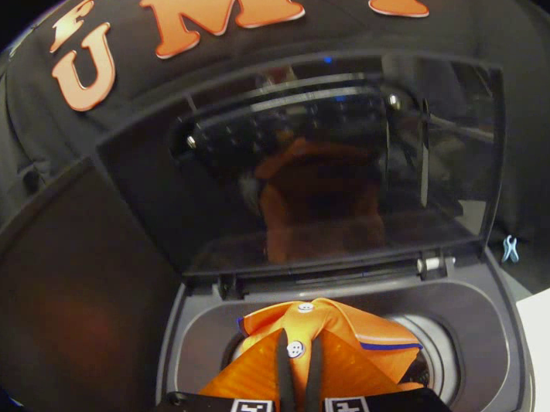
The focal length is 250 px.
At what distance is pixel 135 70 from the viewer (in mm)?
527

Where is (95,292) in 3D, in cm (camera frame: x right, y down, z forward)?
(-20.1, 10.0, 20.1)

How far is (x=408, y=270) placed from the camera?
24.6 centimetres

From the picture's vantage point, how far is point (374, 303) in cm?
25.0

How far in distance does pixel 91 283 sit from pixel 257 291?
0.204m

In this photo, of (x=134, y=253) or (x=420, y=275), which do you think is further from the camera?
(x=134, y=253)

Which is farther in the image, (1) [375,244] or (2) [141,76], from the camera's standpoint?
(2) [141,76]

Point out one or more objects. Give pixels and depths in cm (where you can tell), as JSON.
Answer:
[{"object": "raised lid", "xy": [340, 168]}, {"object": "orange shirt", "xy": [332, 329]}, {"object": "top-loading washing machine", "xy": [494, 329], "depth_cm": 13.9}]

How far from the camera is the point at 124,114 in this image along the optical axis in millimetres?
620

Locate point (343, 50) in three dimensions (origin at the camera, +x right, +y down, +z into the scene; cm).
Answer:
(15.2, -44.5, 47.6)

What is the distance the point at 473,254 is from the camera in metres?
0.226

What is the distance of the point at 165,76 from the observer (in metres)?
0.545

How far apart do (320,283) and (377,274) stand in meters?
0.068

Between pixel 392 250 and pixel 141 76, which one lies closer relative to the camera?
pixel 392 250

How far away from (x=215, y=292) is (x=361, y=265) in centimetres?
18.5

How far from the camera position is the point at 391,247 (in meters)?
0.244

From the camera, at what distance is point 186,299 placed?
299 mm

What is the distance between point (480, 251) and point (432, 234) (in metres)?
0.082
